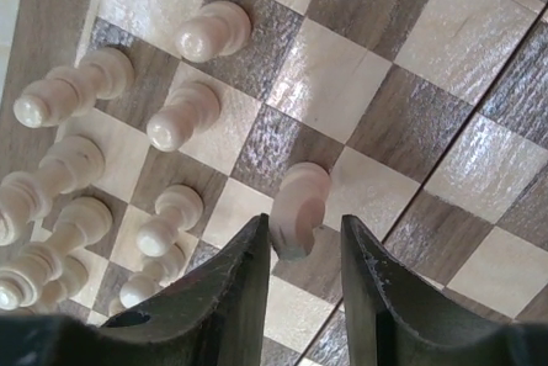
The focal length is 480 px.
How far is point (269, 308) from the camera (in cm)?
19.2
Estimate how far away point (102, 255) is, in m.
0.19
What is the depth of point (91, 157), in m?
0.17
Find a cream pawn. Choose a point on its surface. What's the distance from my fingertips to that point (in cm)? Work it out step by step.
Where the fingertips would meet: pixel (305, 227), depth ≈ 14.9 cm
Cream pawn: pixel (298, 197), depth ≈ 14.0 cm
Forward = object depth - fingertip depth = 14.0 - 14.9 = -0.9 cm
Right of the fingertips ≈ -0.2 cm
Down from the fingertips ≈ -1.0 cm
Straight-line distance = sqrt(forward^2 + right^2 + down^2) = sqrt((-0.9)^2 + (-0.2)^2 + (-1.0)^2) = 1.4 cm
